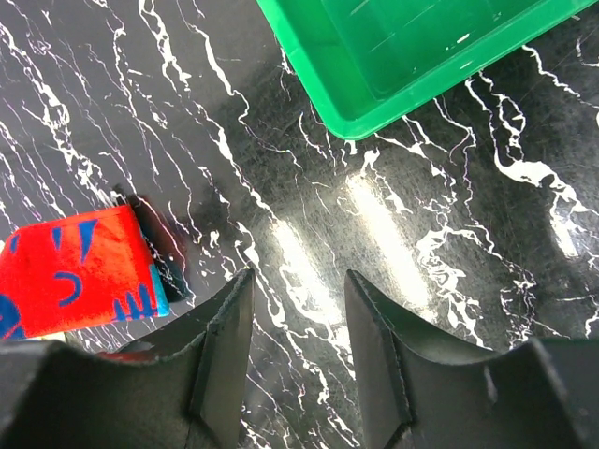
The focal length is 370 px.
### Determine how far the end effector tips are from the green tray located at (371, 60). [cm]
The green tray located at (371, 60) is 16.9 cm away.

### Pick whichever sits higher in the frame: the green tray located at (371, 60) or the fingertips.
In the frame, the green tray located at (371, 60) appears higher than the fingertips.

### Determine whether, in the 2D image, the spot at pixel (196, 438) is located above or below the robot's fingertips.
The spot at pixel (196, 438) appears below the robot's fingertips in the 2D image.

